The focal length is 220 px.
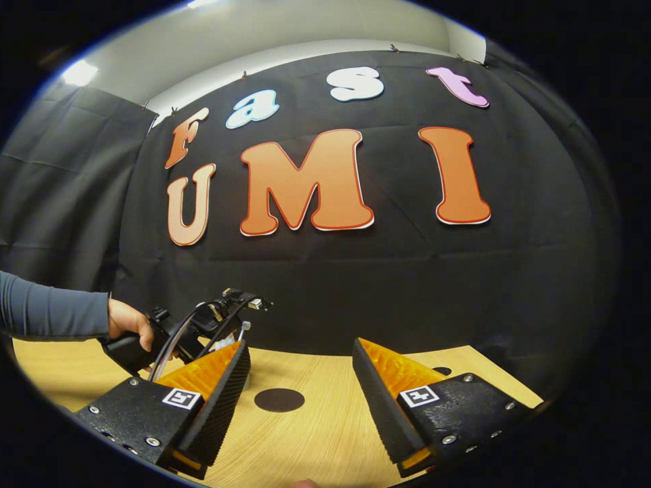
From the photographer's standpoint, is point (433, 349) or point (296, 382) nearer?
point (296, 382)

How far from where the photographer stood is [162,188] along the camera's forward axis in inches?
28.20

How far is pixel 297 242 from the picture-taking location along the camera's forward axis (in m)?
0.532

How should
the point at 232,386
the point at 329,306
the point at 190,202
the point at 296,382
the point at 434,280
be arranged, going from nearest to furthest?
the point at 232,386
the point at 296,382
the point at 434,280
the point at 329,306
the point at 190,202

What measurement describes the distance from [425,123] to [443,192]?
0.226 meters

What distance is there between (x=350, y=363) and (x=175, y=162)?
105.1 cm

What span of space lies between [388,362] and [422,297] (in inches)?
15.84

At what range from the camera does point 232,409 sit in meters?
0.075

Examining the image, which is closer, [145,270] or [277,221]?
[277,221]

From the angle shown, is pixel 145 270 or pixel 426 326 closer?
pixel 426 326

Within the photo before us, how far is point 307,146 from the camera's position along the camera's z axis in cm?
53.6

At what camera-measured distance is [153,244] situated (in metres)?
0.698

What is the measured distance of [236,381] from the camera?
3.61 inches

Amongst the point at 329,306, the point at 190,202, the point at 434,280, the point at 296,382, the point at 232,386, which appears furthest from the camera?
the point at 190,202

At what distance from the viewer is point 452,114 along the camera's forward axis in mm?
418

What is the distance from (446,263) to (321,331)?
0.361 metres

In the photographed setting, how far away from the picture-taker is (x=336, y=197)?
50.4 cm

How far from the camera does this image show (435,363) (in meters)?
0.390

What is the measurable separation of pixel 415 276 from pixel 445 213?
0.175m

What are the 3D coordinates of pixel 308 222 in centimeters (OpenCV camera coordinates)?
(-4.1, -5.9, 52.3)

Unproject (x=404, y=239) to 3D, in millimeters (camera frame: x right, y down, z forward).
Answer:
(177, -12, 461)

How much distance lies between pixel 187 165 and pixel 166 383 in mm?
881

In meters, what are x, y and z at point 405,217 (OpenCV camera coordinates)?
(0.179, -0.066, 0.460)
